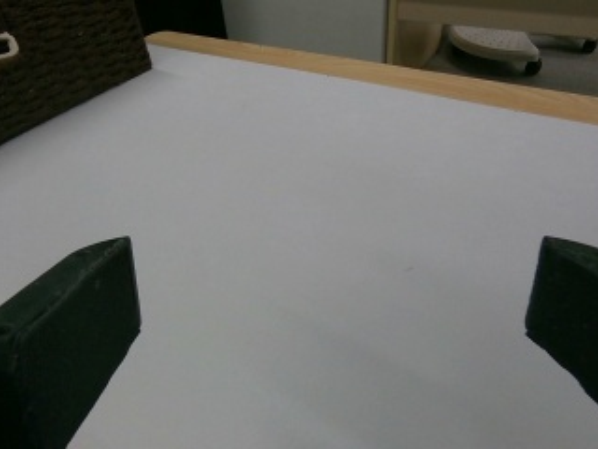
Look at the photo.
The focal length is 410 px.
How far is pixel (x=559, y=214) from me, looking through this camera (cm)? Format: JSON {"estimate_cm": 27.4}
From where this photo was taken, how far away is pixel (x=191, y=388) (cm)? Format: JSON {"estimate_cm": 21.0}
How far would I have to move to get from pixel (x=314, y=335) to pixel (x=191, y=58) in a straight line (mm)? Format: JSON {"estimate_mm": 453}
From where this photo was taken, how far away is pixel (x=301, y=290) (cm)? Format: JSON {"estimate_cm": 24.9}
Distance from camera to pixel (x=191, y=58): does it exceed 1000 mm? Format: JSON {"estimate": false}
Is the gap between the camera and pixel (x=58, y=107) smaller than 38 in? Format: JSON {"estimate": true}
